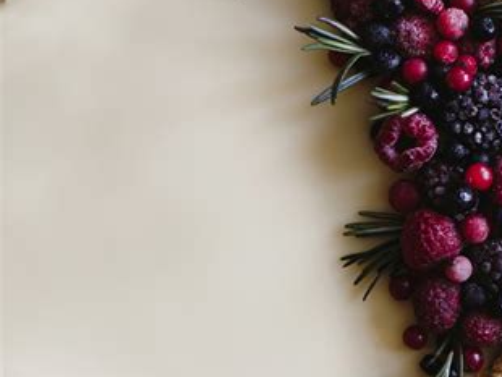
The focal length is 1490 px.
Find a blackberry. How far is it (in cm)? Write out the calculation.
Pixel: (484, 114)
Endpoints: (473, 144), (497, 76)
Span in pixels = sqrt((497 - 473)^2 + (144 - 76)^2) = 72 px
Physical span ≈ 2.4 cm
Distance = focal length * physical span / span in pixels = 1490 * 2.4 / 72 = 49.7 cm
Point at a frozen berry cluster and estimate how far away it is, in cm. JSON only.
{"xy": [431, 81], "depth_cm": 50.1}
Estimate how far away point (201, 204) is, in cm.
52.3
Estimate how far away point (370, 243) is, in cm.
51.6
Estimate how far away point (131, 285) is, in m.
0.524
